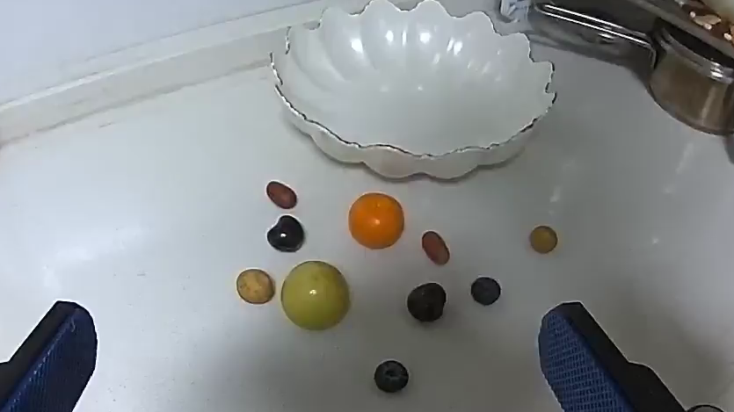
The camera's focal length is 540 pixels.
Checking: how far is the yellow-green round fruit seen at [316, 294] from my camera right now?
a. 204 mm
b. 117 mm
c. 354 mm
c.
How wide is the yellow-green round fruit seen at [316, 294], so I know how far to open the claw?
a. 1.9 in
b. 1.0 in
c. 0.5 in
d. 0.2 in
a.
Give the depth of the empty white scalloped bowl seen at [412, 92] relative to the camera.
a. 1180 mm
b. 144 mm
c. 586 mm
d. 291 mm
c.
